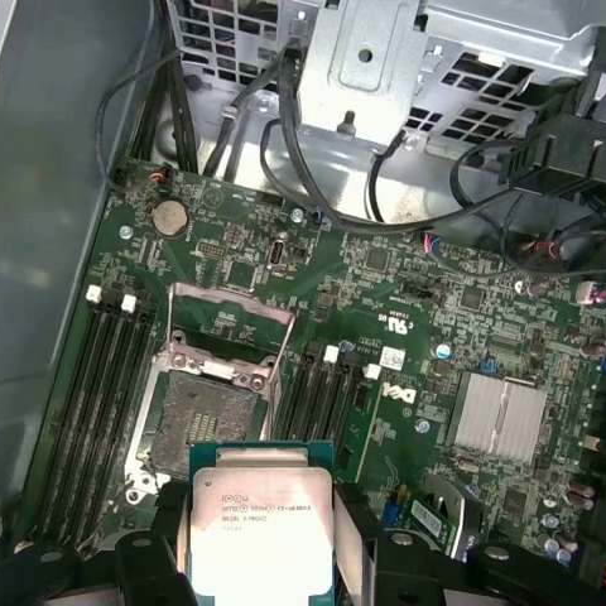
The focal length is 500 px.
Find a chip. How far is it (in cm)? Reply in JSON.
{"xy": [472, 296], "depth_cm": 28.8}
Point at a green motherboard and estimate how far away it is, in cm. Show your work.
Pixel: (392, 356)
Opposite edges: (66, 345), (570, 481)
Size in the image = √((570 - 66)² + (481 - 345)²) = 522 px
True size ≈ 29.8 cm
Distance = focal length × true size / size in the image = 500 × 29.8 / 522 = 28.5 cm
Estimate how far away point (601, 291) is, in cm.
28.3
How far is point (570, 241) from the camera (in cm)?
28.5
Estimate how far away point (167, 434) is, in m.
0.285
